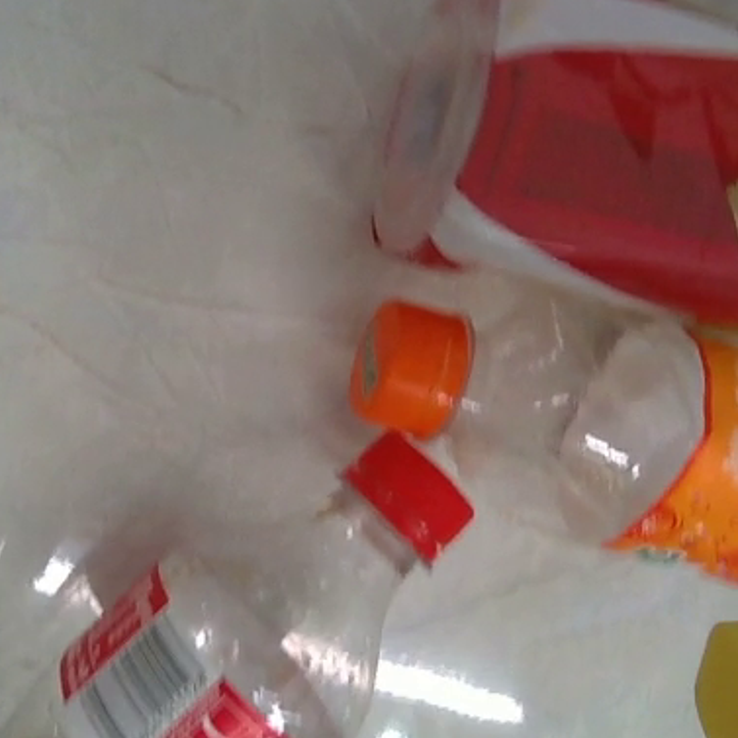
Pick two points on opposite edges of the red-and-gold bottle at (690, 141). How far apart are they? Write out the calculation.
Real size ≈ 5.5 cm
Edge pixels: (653, 304), (717, 24)
Size in the image = √((717 − 653)² + (304 − 24)²) = 287 px
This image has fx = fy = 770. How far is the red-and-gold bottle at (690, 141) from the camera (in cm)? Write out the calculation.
Distance = focal length × real size ÷ size in the image = 770 × 5.5 ÷ 287 = 14.8 cm
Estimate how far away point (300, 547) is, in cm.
18.9
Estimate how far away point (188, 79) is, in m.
0.19
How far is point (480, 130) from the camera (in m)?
0.14
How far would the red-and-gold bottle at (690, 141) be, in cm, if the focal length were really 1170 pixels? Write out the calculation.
Distance = focal length × real size ÷ size in the image = 1170 × 5.5 ÷ 287 = 22.4 cm
